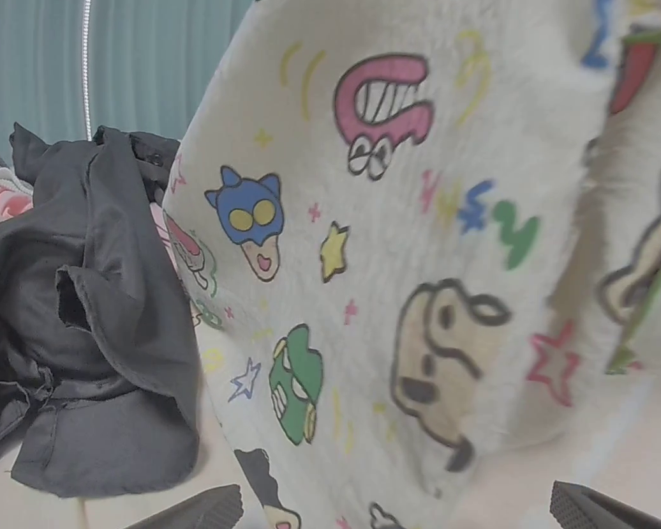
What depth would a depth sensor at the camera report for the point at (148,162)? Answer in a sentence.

The camera is separated from the point at (148,162) by 33.9 centimetres.

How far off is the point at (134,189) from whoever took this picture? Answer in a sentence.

From the lens, the point at (134,189) is about 26.5 centimetres away.

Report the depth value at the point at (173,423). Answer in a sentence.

The point at (173,423) appears at a camera distance of 15.0 centimetres.

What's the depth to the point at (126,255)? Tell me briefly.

The depth of the point at (126,255) is 17.8 centimetres.

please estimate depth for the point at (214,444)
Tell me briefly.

The depth at the point at (214,444) is 15.3 centimetres.

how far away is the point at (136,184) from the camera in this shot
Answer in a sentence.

In camera coordinates, the point at (136,184) has a depth of 27.6 centimetres.

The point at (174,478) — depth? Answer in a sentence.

The point at (174,478) lies at roughly 13.1 centimetres from the camera.

